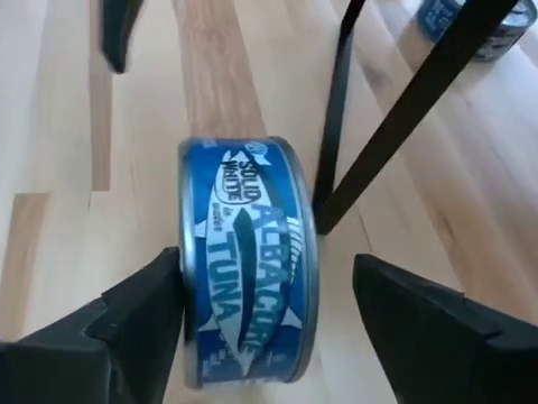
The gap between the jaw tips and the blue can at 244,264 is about 2.2 cm.
